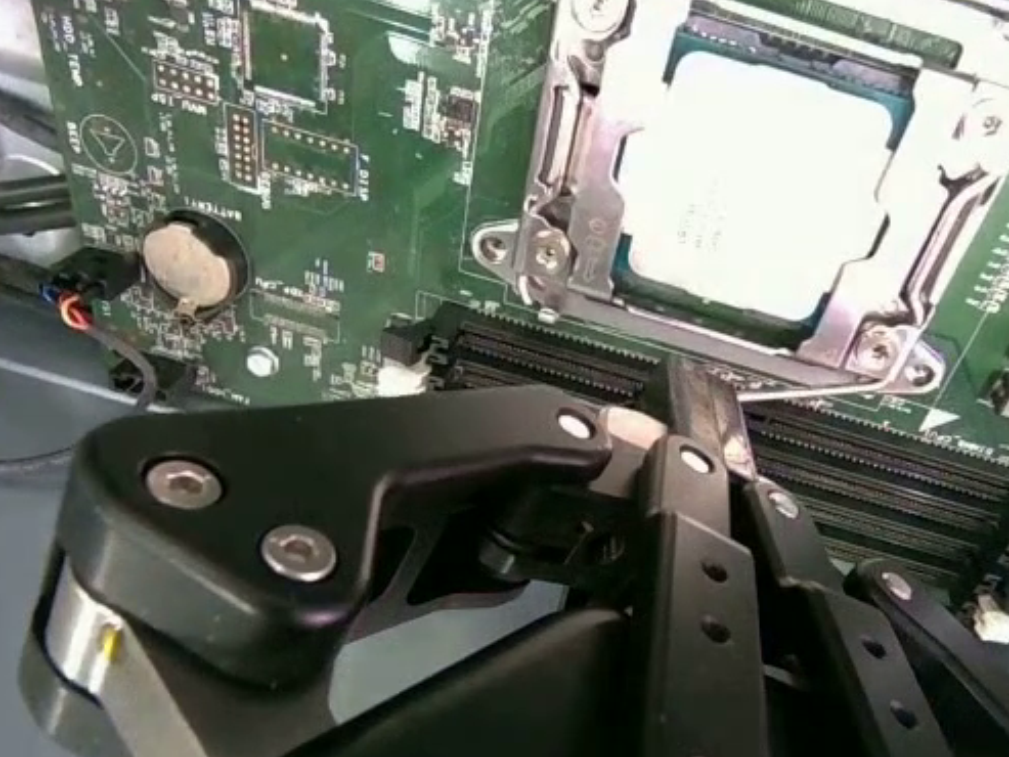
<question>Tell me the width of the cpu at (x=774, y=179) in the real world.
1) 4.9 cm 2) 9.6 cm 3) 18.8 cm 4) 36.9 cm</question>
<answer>1</answer>
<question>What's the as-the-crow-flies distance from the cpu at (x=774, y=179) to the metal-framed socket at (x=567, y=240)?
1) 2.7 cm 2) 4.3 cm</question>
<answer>2</answer>
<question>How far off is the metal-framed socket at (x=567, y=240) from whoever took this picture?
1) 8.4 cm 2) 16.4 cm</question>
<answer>2</answer>
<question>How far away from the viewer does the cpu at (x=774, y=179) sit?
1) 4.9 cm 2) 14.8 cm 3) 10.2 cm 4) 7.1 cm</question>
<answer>2</answer>
